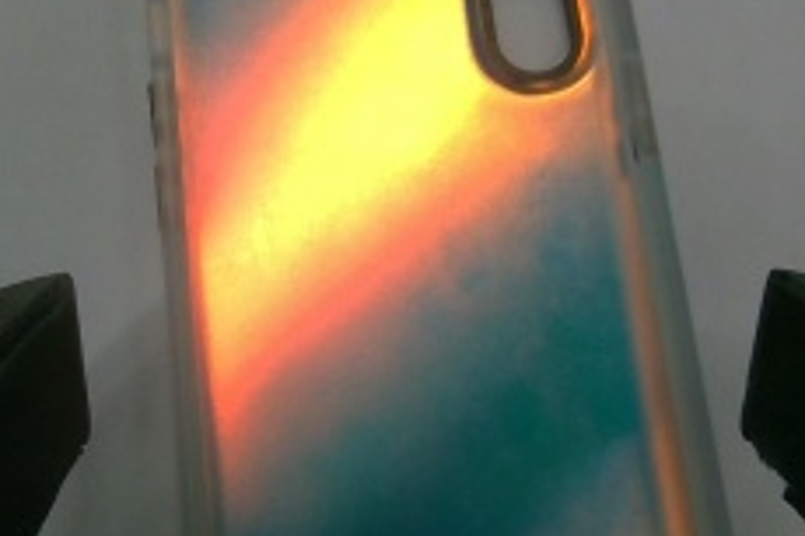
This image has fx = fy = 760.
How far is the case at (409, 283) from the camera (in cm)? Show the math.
True size ≈ 8.1 cm
Edges: (170, 301), (676, 264)
Size in the image = √((676 - 170)² + (301 - 264)²) = 507 px
Depth = focal length × true size / size in the image = 760 × 8.1 / 507 = 12.1 cm
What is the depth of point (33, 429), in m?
0.08
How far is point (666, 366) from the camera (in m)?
0.12
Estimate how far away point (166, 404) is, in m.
0.12
